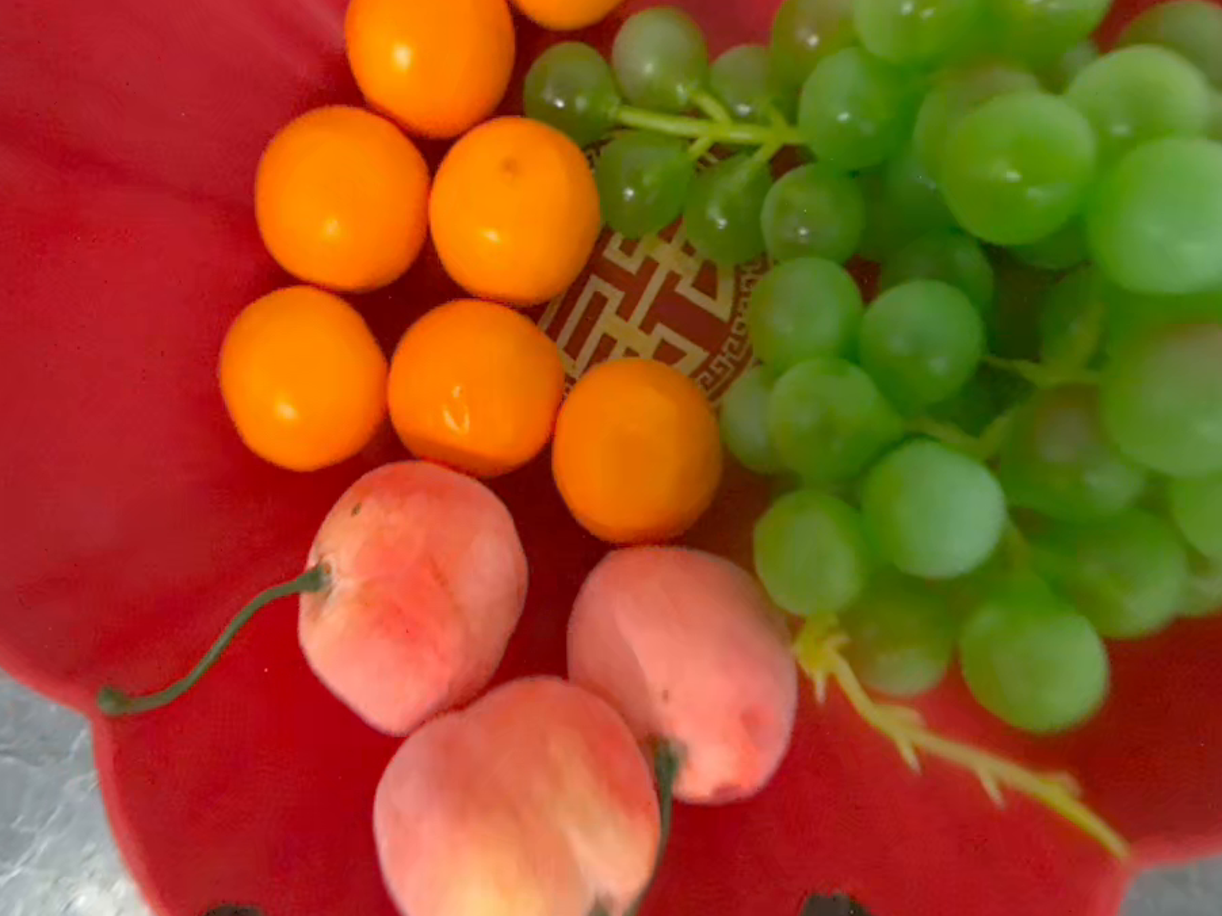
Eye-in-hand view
Turned a quarter turn counterclockwise, would the tangerines seen at <510, 212> sit above the grapes seen at <1085, 254> in the picture? No.
Listing them right to left as the camera sees them, which should I name first, the tangerines seen at <510, 212> or the grapes seen at <1085, 254>? The grapes.
